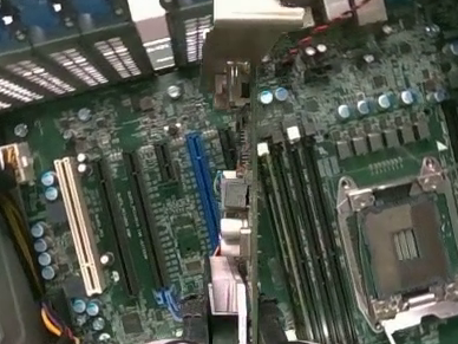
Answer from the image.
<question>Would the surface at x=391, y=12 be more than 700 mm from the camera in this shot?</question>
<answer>No</answer>
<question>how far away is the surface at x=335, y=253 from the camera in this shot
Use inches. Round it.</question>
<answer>I'd say 12 in.</answer>
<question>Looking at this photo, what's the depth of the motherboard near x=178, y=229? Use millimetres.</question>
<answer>It's roughly 294 mm from the lens.</answer>
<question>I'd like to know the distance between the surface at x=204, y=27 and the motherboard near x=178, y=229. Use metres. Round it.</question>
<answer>About 0.13 m, straight-line.</answer>
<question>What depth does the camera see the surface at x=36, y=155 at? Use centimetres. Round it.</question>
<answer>I'd estimate 29 cm.</answer>
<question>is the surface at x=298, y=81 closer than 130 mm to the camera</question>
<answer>No</answer>
